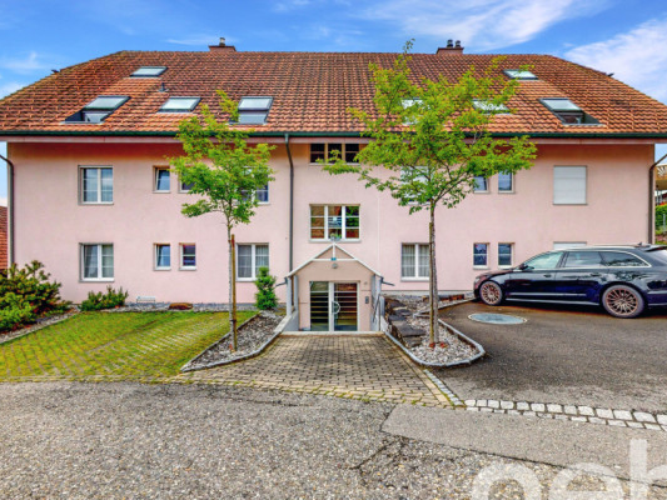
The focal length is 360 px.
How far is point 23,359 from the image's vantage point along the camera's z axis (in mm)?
7044

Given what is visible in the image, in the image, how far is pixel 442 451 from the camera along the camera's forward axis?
10.2ft

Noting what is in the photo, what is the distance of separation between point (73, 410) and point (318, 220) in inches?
360

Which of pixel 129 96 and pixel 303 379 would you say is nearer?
pixel 303 379

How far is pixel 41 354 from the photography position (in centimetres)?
734

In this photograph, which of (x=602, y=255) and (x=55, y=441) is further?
(x=602, y=255)

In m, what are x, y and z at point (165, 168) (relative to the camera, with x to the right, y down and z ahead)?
(-5.66, -2.79, 12.50)

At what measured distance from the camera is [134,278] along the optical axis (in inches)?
492

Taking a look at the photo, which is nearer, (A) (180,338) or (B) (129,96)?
(A) (180,338)

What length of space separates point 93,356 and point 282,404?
4.73 meters

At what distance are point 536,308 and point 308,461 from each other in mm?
8840

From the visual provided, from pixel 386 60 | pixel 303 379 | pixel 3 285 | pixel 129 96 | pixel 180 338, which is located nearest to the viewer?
pixel 303 379

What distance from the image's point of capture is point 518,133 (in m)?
11.5

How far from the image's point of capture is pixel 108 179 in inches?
496

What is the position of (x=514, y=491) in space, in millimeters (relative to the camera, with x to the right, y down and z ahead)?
(1310, 1741, 2570)

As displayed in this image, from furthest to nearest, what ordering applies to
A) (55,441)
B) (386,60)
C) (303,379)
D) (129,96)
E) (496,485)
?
(386,60)
(129,96)
(303,379)
(55,441)
(496,485)

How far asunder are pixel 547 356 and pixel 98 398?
645 centimetres

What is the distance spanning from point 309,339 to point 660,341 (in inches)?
255

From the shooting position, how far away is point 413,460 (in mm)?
3003

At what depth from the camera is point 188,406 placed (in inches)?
169

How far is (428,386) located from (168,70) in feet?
55.9

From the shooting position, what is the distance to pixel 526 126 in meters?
11.8

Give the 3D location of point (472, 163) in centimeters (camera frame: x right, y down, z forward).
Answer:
(233, -145, 597)
